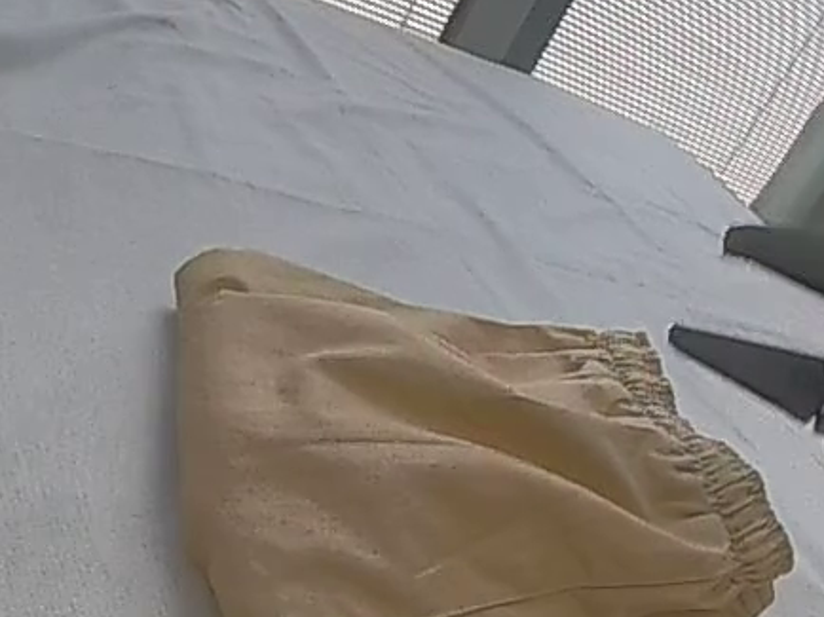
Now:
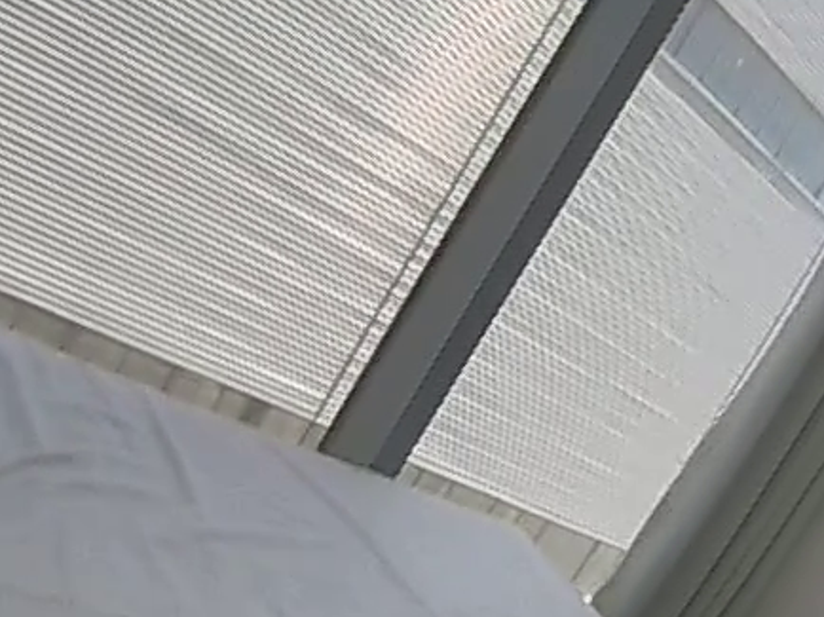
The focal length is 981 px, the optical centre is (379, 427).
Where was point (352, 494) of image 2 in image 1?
[496, 86]
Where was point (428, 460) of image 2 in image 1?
[568, 55]
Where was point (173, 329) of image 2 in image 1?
out of view
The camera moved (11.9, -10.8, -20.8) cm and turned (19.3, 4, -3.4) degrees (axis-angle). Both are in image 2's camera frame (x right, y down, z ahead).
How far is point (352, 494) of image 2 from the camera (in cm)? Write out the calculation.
Match in image 1: (496, 86)
Lens distortion: too large to triangulate
Depth by eye ≈ 154.5 cm
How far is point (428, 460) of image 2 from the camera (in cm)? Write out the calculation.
Match in image 1: (568, 55)
Lens distortion: too large to triangulate
Depth by eye ≈ 182.5 cm
